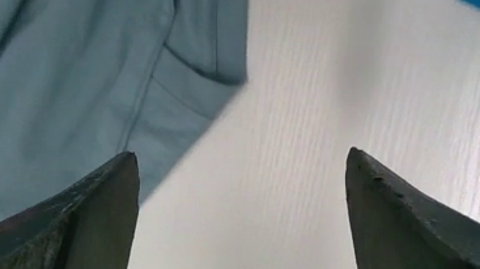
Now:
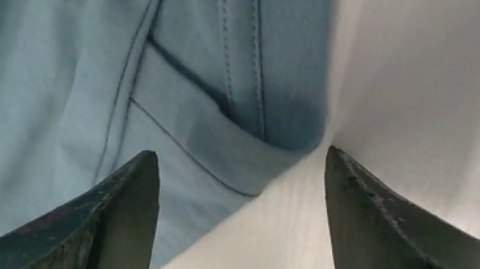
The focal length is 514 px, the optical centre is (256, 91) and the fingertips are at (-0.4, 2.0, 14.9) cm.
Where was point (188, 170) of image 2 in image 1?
[180, 110]
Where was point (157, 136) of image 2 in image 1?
[163, 95]
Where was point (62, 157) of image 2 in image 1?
[107, 115]
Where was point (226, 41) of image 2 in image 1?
[201, 40]
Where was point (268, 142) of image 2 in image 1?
[221, 83]
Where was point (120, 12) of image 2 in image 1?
[152, 30]
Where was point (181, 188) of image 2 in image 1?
[174, 122]
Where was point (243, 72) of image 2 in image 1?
[208, 53]
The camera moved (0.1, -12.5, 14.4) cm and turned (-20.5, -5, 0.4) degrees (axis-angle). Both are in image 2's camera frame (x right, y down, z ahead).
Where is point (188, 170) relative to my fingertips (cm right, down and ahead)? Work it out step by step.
Same point in image 1: (180, 110)
Lens distortion: small
With the camera's turn undone = (180, 110) rotated by (20.5, 5, -0.4) degrees = (223, -79)
Disparity in y = -79 - 170 = -249 px
Pixels from centre = -79 - 91 = -170 px
Depth = (focal length * move down - pixels from centre * move ahead) / disparity = (514 * (-12.5) - (-170) * 14.4) / (-249) = (-6425 - (-2448)) / (-249) = -3977 / (-249) = 16.0 cm
Right of the camera = (x - centre x) * depth / focal length = (188 - 256) * 16.0 / 514 = -2.1 cm
Down from the camera = (y - centre y) * depth / focal length = (170 - 91) * 16.0 / 514 = 2.5 cm
From the fingertips = (right, down, depth) - fingertips = (-2.1, 2.5, 16.0) - (-0.4, 2.0, 14.9) = (-1.7, 0.5, 1.1) cm
Between the fingers? maybe
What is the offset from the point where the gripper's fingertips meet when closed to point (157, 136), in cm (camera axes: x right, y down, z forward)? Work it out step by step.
Same point in image 1: (163, 95)
Lens distortion: small
With the camera's turn undone = (163, 95) rotated by (20.5, 5, -0.4) degrees = (204, -95)
Disparity in y = -95 - 136 = -231 px
Pixels from centre = -95 - 91 = -186 px
Depth = (focal length * move down - pixels from centre * move ahead) / disparity = (514 * (-12.5) - (-186) * 14.4) / (-231) = (-6425 - (-2678.4)) / (-231) = -3746.6 / (-231) = 16.2 cm
Right of the camera = (x - centre x) * depth / focal length = (157 - 256) * 16.2 / 514 = -3.1 cm
Down from the camera = (y - centre y) * depth / focal length = (136 - 91) * 16.2 / 514 = 1.4 cm
From the fingertips = (right, down, depth) - fingertips = (-3.1, 1.4, 16.2) - (-0.4, 2.0, 14.9) = (-2.7, -0.6, 1.3) cm
Between the fingers? maybe
